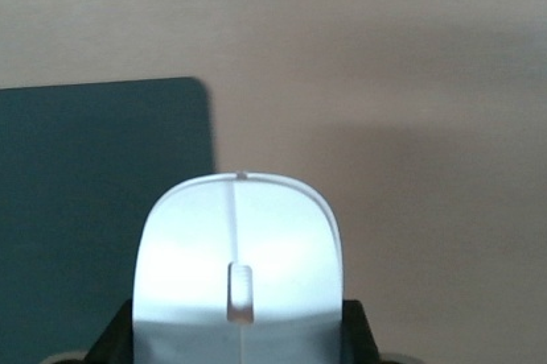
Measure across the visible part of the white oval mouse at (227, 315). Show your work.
True size: about 5.5 cm
Endpoints: (134, 315), (340, 315)
Size in pixels = 340 - 134 = 206 px
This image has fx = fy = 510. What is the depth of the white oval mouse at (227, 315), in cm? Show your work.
Depth = focal length * true size / size in pixels = 510 * 5.5 / 206 = 13.6 cm
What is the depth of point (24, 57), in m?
0.270
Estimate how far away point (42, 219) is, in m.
0.289
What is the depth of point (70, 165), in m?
0.282
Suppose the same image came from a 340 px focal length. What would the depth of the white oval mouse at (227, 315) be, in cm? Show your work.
Depth = focal length * true size / size in pixels = 340 * 5.5 / 206 = 9.1 cm
